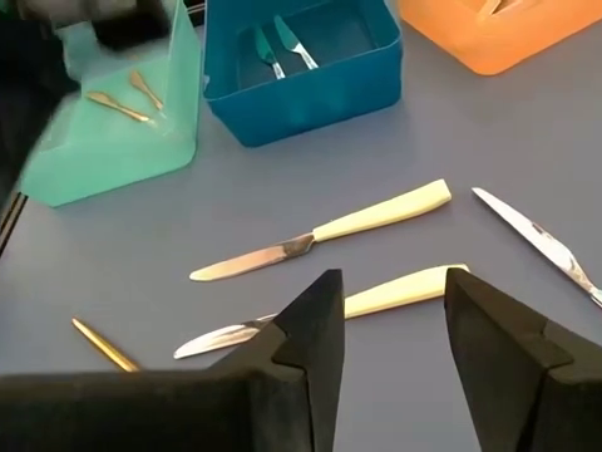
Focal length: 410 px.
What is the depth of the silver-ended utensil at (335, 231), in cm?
32.4
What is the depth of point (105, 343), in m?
0.31
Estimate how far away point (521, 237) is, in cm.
29.0
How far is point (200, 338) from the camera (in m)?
0.30
